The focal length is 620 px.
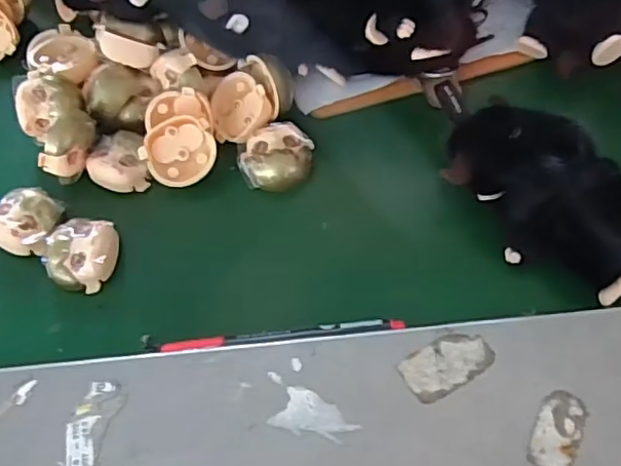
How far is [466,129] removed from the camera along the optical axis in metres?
0.40

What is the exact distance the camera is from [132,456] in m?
0.32

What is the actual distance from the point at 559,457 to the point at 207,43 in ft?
1.13

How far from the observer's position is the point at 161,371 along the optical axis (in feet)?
1.11

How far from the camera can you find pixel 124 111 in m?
0.46

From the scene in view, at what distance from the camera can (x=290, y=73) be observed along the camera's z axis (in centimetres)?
44.9

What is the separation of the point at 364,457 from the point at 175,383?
0.11 metres

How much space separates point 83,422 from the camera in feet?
1.09

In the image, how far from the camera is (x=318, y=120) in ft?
1.50

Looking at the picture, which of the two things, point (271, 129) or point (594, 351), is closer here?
point (594, 351)

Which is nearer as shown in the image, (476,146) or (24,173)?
(476,146)

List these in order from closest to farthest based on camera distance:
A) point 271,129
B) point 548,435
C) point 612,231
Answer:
point 548,435 < point 612,231 < point 271,129

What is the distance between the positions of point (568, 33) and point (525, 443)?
28.8cm

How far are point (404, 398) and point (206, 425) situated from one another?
10.4 cm

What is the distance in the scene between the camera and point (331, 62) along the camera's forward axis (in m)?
0.46

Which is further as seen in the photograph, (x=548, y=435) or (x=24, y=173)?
(x=24, y=173)

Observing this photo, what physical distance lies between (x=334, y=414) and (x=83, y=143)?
0.25 metres

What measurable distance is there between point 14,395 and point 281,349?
0.15 metres

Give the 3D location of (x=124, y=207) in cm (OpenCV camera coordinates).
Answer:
(-13.0, -1.8, 42.8)

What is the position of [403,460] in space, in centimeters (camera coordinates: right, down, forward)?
(4.6, 11.3, 31.3)

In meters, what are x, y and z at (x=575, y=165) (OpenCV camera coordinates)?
(0.155, -0.040, 0.363)

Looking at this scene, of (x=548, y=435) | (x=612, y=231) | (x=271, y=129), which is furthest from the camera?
(x=271, y=129)

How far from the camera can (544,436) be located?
0.32 metres
